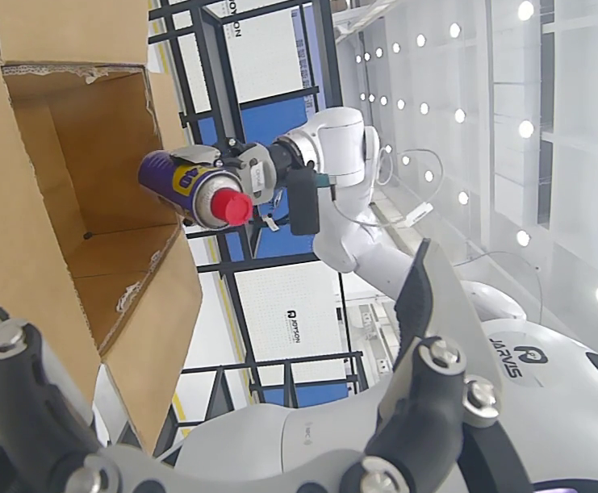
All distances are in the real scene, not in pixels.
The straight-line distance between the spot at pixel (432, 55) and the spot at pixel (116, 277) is 6.38 m.
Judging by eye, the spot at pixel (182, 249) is 0.54 m from the camera.
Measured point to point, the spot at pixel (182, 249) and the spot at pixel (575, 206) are 5.22 m apart.
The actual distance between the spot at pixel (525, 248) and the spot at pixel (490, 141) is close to 1.42 m.
